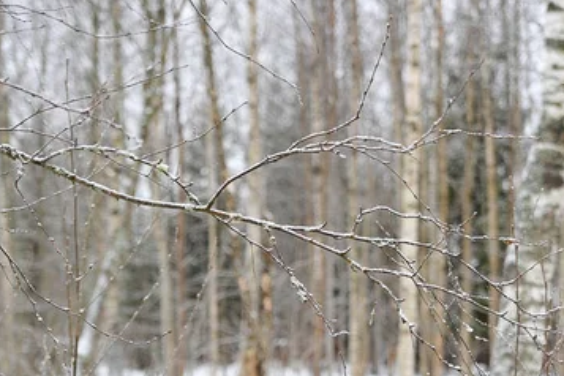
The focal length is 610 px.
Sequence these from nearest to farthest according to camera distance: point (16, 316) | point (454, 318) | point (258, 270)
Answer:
point (454, 318) < point (258, 270) < point (16, 316)

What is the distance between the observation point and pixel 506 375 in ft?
12.8

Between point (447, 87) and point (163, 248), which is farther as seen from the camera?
point (447, 87)

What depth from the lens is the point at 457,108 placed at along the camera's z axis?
12.5m

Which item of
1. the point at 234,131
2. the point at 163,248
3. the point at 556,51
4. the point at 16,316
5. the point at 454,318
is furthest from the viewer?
the point at 234,131

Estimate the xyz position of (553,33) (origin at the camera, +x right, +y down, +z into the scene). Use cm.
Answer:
(187, -106, 424)

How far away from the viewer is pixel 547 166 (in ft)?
13.3

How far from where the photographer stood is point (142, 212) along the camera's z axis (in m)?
10.2

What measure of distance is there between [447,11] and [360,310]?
5.35 m

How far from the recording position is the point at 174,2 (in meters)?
6.69

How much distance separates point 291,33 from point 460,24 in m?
3.02

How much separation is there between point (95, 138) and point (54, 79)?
793cm

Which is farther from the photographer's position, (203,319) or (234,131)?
(234,131)

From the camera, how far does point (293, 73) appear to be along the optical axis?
13.2m

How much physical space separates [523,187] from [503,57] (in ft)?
29.0

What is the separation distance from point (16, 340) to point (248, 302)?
531 cm

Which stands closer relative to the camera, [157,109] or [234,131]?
[157,109]

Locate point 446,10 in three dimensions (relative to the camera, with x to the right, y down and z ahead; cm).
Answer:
(275, -296, 1039)

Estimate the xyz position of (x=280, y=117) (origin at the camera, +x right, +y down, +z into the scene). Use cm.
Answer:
(-3, -188, 1675)

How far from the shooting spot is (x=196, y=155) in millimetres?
16469

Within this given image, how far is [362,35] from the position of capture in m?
11.2

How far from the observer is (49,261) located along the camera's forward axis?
38.4 ft

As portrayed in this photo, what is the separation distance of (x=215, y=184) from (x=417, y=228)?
293 cm
